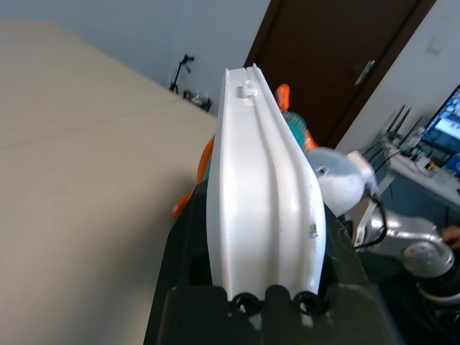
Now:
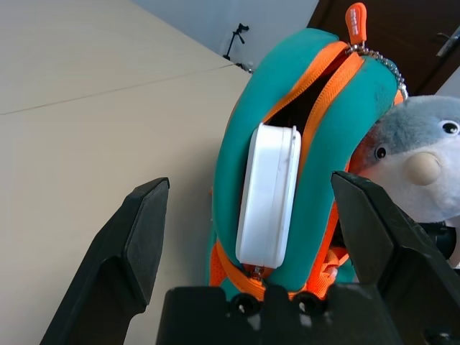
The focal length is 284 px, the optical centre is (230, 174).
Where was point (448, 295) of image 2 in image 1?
on the gripper
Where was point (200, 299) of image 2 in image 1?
on the gripper
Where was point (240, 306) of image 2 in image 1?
on the gripper
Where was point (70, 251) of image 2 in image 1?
[75, 266]
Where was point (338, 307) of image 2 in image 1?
on the gripper
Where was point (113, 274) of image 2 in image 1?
on the gripper
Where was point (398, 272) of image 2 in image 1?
on the gripper
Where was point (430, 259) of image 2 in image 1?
on the gripper
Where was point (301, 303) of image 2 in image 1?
on the gripper
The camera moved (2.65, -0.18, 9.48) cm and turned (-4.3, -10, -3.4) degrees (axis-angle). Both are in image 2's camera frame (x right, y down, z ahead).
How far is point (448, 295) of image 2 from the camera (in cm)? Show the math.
Match in image 1: it moves with the camera, so can't triangulate
Depth by eye ≈ 6.4 cm
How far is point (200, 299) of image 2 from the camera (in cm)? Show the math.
Match in image 1: it moves with the camera, so can't triangulate
Depth by eye ≈ 6.4 cm
